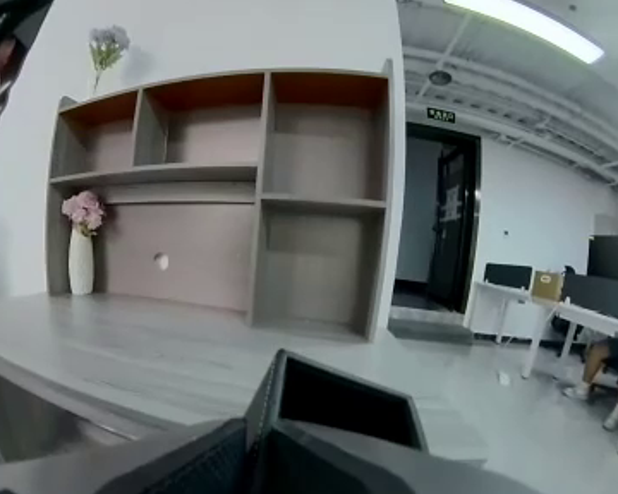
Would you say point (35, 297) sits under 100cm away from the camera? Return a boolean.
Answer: True
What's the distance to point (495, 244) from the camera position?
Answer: 330.3cm.
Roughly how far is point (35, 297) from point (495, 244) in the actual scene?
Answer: 437.1cm.
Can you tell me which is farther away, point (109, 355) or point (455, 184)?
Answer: Point (455, 184).
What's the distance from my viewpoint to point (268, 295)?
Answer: 63.8cm.
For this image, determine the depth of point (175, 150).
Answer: 66.2cm.
